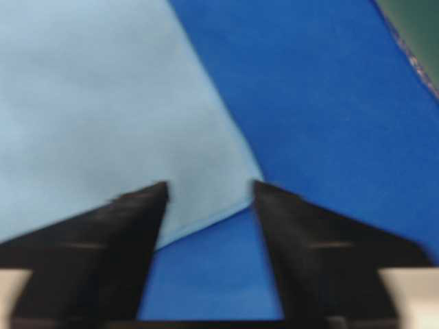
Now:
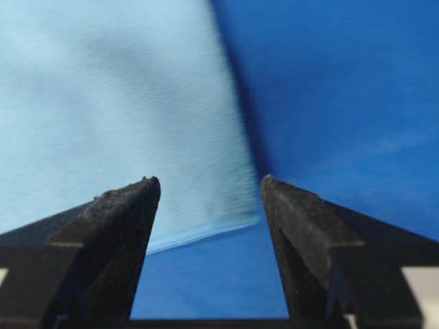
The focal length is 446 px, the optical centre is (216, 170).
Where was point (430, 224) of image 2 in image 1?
[191, 260]
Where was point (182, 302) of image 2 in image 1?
out of view
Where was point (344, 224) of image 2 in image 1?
on the gripper
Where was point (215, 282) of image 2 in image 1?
out of view
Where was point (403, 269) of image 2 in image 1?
on the gripper
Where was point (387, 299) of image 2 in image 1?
on the gripper
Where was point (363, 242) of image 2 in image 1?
on the gripper
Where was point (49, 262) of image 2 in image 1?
on the gripper
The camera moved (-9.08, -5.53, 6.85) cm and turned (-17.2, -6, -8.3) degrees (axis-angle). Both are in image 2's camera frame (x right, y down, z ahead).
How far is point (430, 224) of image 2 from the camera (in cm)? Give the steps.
Same point in image 1: (191, 260)
Lens distortion: small
Without the rotation = (191, 260) rotated by (17.2, 6, 8.3) degrees = (235, 124)
Shift in x = 235 - 430 = -195 px
Pixels from centre = 235 - 216 = 19 px
Depth = (focal length · move right - pixels from centre · move ahead) / shift = (446 · (-9.08) - 19 · 6.85) / (-195) = (-4049.68 - 130.15) / (-195) = -4179.83 / (-195) = 21.4 cm
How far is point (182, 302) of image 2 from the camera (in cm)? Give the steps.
Same point in image 1: out of view, so can't triangulate
Depth ≈ 21.7 cm
